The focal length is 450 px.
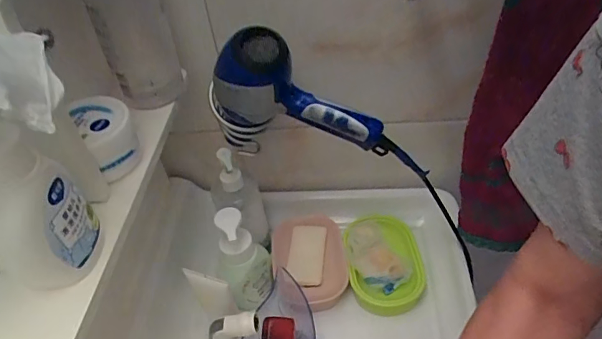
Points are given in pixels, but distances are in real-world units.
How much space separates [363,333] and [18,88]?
51.5 cm

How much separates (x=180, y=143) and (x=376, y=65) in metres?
0.331

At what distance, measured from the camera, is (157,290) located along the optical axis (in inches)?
24.99

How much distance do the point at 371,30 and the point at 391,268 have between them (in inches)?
12.78

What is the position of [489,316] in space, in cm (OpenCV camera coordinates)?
(16.7, 13.0, 39.4)

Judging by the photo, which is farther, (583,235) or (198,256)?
(198,256)

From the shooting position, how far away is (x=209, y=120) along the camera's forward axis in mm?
673

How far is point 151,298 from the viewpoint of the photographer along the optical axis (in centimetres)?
62.2

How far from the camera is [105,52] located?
0.488 metres

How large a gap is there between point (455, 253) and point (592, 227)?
1.145 ft

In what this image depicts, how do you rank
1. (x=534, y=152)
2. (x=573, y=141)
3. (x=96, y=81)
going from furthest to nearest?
1. (x=96, y=81)
2. (x=534, y=152)
3. (x=573, y=141)

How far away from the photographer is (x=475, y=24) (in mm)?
558

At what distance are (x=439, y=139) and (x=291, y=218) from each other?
0.264 m

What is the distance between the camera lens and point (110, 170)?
41.9cm

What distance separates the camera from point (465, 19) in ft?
1.790

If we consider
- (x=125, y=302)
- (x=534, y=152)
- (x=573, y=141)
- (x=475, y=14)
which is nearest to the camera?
(x=573, y=141)

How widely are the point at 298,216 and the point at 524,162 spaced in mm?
415

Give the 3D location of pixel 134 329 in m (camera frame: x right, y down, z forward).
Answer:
(-0.222, 0.214, 0.596)

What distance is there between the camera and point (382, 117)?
66.1 centimetres

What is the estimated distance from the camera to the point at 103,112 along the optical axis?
0.433 metres

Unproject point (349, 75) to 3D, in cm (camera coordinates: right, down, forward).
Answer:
(6.6, -12.8, 60.3)

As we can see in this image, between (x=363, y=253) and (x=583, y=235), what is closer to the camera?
(x=583, y=235)
